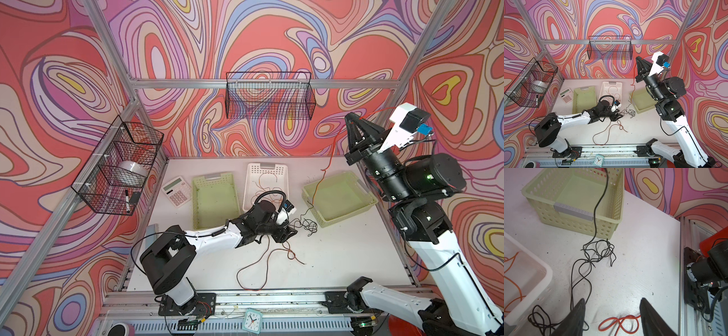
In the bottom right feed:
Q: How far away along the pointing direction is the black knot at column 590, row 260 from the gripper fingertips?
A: 14.4 centimeters more.
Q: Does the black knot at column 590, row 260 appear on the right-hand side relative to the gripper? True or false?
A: false
